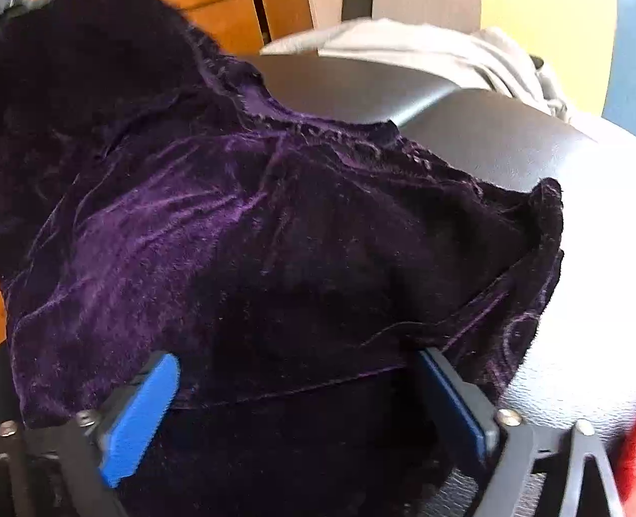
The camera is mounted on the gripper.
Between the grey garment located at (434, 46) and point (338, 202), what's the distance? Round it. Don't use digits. Twenty-five inches
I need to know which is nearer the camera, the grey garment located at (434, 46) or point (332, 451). Point (332, 451)
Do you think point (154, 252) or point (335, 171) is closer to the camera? Point (154, 252)
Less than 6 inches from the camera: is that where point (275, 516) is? Yes
